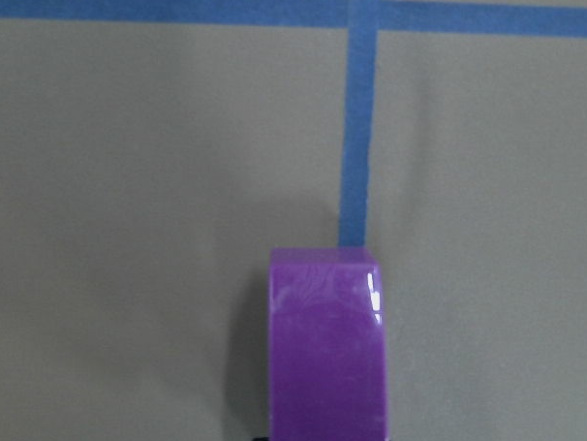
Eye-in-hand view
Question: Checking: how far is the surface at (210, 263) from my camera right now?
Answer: 16.1 centimetres

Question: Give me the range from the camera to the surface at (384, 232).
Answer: 16.1 centimetres

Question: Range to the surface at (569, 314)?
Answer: 16.6 centimetres

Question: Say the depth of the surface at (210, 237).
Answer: 16.0 centimetres

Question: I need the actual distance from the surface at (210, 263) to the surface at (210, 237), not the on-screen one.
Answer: 0.9 centimetres

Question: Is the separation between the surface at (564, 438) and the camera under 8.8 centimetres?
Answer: No

